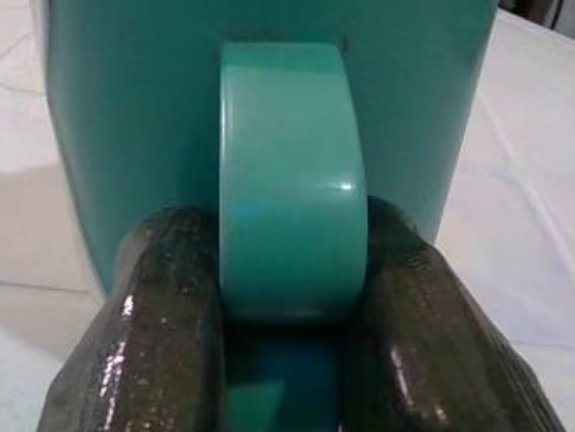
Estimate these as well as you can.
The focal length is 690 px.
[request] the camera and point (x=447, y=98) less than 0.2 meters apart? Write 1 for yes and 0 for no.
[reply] 1
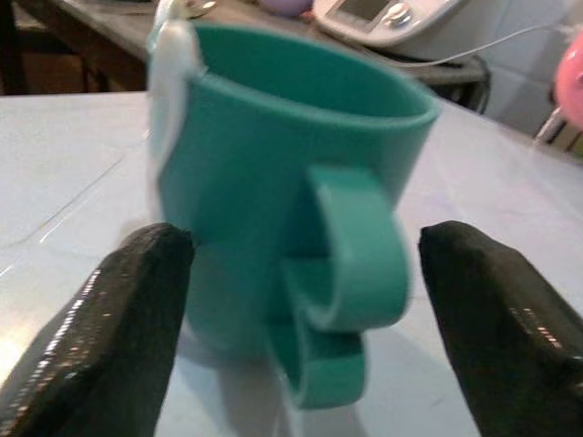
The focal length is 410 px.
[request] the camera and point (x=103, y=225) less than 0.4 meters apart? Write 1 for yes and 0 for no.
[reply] 1
